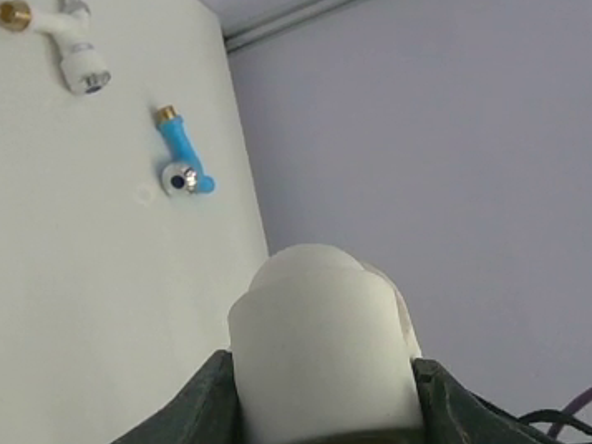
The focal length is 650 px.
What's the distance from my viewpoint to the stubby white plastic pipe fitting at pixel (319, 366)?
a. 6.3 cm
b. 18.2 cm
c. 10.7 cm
c
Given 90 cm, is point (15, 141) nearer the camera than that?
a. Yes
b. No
a
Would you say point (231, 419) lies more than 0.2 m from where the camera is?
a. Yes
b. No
b
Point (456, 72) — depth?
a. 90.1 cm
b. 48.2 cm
a
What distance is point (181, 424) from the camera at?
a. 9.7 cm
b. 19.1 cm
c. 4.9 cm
a
